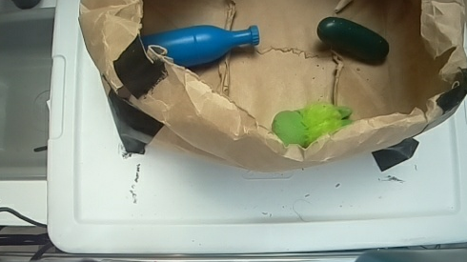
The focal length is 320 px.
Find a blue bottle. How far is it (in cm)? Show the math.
Position in the image: (193, 46)
Edge pixels: (198, 26), (205, 63)
Apparent size = √((205 − 198)² + (63 − 26)²) = 38 px
Real size ≈ 3.3 cm
Distance = focal length × real size ÷ apparent size = 320 × 3.3 ÷ 38 = 27.8 cm
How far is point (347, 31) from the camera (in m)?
0.27
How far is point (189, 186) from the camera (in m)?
0.30
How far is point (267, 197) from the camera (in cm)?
29.5
